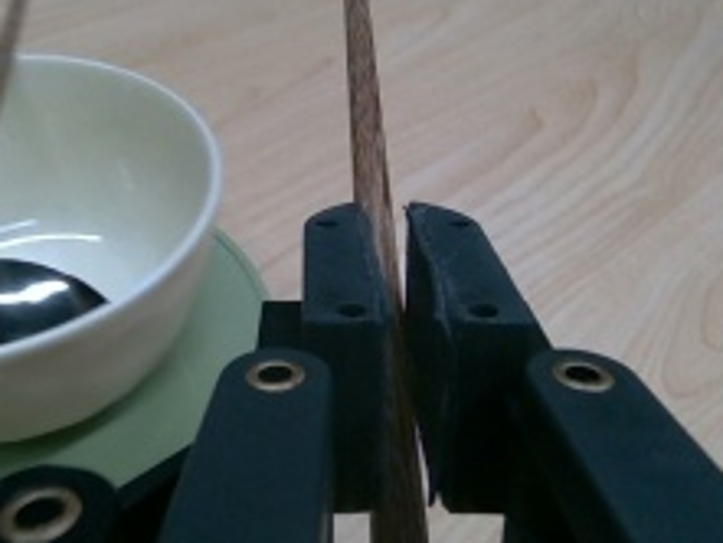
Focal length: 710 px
> Given the spot at (x=678, y=367) and the spot at (x=341, y=256), return the one farther from the camera.
1) the spot at (x=678, y=367)
2) the spot at (x=341, y=256)
1
> Can you tell if the cream bowl @ (x=112, y=161) is closer to the camera than the spot at (x=476, y=86)?
1) Yes
2) No
1
> how far away is the spot at (x=31, y=63) from the camera in this shot
1) 10 cm
2) 2 cm
3) 21 cm
4) 5 cm
3
> Is it the spot at (x=547, y=207) or the spot at (x=619, y=413) that's farther from the camera?
1) the spot at (x=547, y=207)
2) the spot at (x=619, y=413)
1
> Estimate the camera's range to the spot at (x=655, y=230).
1) 59 cm
2) 30 cm
2
> What's the distance between the spot at (x=476, y=86) and the spot at (x=655, y=230)?
1) 25 cm
2) 12 cm
2
